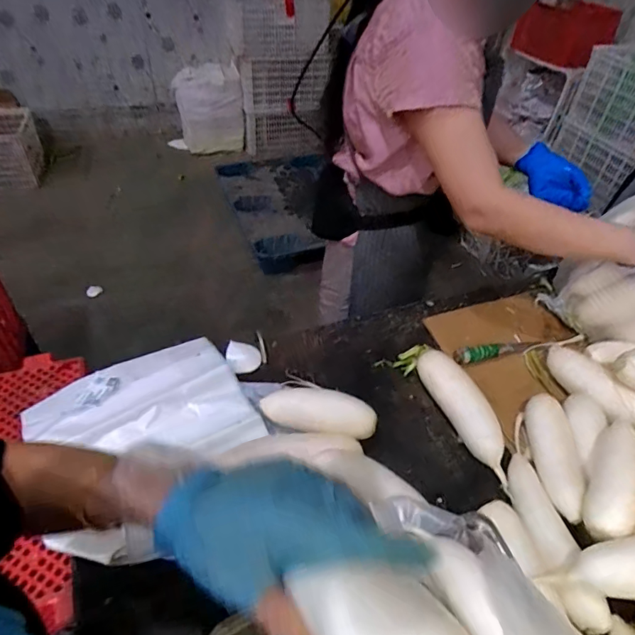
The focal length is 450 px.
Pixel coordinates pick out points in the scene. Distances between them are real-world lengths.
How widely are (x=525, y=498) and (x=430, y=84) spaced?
530 millimetres

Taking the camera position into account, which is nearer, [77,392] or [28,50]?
[77,392]

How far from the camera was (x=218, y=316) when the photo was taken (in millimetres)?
2320

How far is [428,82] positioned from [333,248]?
1.532ft

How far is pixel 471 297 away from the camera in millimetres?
867

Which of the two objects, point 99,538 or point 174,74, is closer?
point 99,538

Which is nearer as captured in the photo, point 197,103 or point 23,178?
point 23,178

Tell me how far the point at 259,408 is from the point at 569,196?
2.013 feet

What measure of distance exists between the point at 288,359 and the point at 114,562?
0.362m

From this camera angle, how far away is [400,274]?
0.999 meters

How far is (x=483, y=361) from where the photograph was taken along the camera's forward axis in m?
0.742

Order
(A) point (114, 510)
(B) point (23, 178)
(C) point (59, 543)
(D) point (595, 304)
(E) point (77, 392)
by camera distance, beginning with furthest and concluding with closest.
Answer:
(B) point (23, 178)
(D) point (595, 304)
(E) point (77, 392)
(C) point (59, 543)
(A) point (114, 510)

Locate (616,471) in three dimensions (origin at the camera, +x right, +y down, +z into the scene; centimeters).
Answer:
(35.6, 18.3, 53.5)

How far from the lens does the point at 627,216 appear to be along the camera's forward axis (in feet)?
2.251

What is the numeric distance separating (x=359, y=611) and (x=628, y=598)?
0.397 m

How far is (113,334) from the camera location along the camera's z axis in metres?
2.025

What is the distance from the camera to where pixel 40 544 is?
481mm

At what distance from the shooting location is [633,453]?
1.759ft

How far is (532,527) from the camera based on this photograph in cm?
52.4

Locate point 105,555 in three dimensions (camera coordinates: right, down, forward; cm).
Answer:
(-22.3, 25.0, 47.2)

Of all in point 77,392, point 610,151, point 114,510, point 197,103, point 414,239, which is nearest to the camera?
point 114,510

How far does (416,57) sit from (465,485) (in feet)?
1.835

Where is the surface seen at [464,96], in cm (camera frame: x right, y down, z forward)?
(18.9, -28.5, 57.9)
